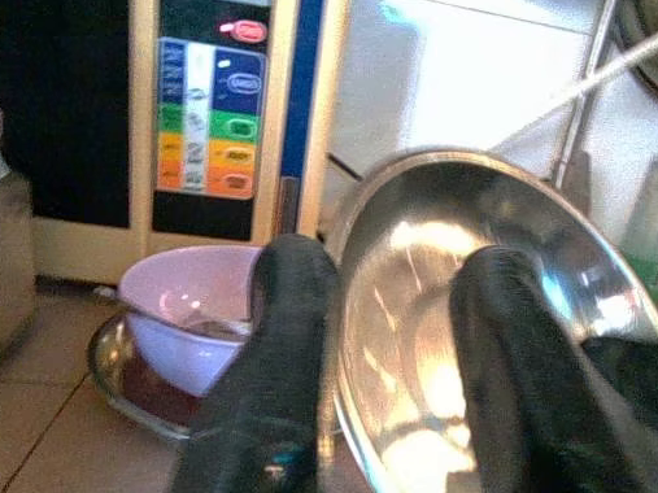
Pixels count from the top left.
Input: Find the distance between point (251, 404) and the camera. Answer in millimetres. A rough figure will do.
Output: 61
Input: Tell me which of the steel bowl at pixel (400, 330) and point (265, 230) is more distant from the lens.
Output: point (265, 230)
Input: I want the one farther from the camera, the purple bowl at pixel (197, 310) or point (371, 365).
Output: purple bowl at pixel (197, 310)
